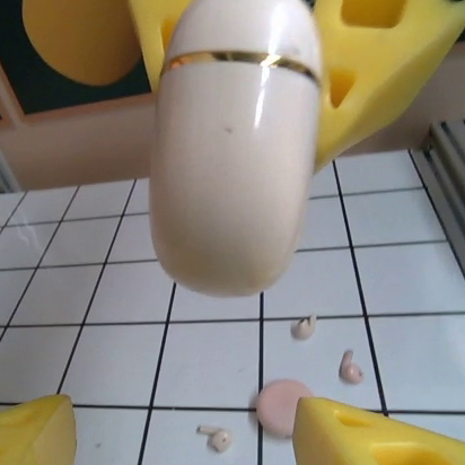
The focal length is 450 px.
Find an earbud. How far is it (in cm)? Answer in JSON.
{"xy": [220, 437], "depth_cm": 36.7}
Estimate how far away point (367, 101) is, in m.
0.077
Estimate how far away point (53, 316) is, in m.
0.528
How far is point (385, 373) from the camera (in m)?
0.384
